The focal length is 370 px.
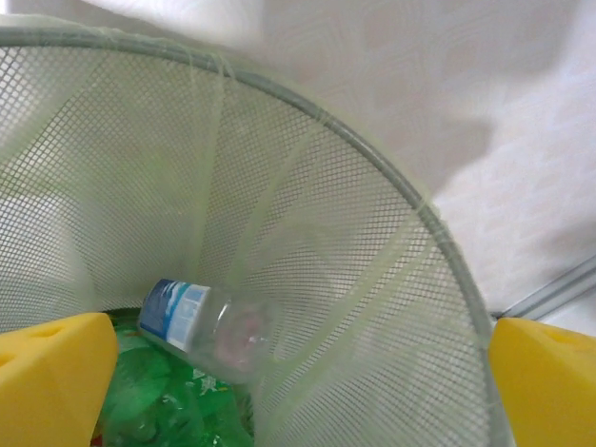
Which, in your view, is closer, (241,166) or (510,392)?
(510,392)

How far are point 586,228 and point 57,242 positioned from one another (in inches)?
22.13

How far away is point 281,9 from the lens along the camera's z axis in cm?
20.3

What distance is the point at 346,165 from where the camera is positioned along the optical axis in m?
0.214

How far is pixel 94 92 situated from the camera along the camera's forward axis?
18.1cm

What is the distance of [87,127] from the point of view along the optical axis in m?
0.192

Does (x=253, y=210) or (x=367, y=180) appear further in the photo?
(x=253, y=210)

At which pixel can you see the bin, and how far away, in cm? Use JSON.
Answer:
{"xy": [376, 280], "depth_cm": 20.8}

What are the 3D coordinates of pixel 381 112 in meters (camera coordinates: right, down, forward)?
(0.061, -0.081, 0.269)

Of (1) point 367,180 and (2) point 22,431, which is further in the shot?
(1) point 367,180

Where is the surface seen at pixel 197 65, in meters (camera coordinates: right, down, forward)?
(-0.055, -0.087, 0.202)

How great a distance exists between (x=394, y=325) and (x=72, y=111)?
7.65 inches

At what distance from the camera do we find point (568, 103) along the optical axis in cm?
29.0

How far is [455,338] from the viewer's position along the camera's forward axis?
166mm

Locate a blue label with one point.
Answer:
(172, 312)

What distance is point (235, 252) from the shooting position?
0.279 m

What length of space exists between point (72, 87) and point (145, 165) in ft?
0.198

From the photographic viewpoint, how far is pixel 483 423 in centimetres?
14.6

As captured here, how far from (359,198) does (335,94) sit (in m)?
0.082
